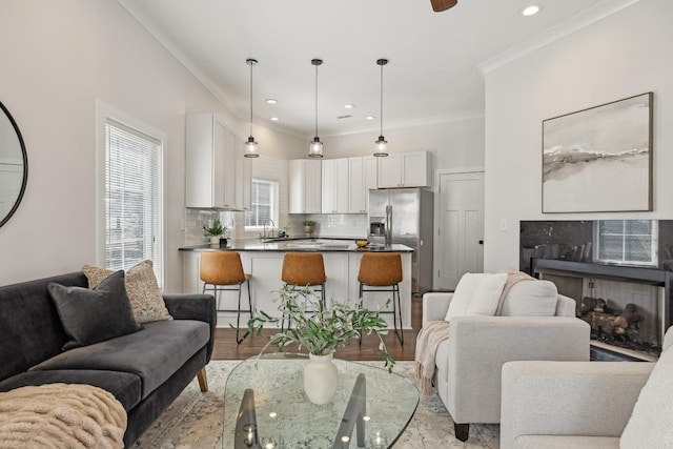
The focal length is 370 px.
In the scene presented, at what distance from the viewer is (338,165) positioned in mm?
7090

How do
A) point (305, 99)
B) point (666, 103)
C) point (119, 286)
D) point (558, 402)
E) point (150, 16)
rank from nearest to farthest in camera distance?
1. point (558, 402)
2. point (119, 286)
3. point (666, 103)
4. point (150, 16)
5. point (305, 99)

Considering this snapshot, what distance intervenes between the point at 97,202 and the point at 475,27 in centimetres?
355

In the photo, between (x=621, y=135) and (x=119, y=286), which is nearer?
(x=119, y=286)

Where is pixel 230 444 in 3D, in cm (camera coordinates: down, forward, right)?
(80, 136, -39)

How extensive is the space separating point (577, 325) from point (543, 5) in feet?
8.55

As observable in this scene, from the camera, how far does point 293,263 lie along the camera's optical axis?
3844mm

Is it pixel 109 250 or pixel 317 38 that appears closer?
pixel 109 250

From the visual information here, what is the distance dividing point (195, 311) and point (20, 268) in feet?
3.37

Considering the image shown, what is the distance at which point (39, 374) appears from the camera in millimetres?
1658

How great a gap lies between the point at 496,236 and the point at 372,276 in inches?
58.7

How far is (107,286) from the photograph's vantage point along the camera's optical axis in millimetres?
2193

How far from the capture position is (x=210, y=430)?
215cm

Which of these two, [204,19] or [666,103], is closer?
[666,103]

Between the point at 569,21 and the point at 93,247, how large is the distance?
4.34 meters

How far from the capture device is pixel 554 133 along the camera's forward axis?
3.47 meters

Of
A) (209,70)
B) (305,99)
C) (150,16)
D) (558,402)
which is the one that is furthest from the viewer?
(305,99)

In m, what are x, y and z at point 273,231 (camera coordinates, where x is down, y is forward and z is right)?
(0.14, 6.89, -1.16)

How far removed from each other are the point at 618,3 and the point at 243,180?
4518mm

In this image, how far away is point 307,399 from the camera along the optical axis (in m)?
1.62

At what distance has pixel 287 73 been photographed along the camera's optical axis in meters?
4.51

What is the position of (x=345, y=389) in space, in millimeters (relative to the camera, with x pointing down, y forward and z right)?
(761, 1715, 41)

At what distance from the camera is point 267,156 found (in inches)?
265
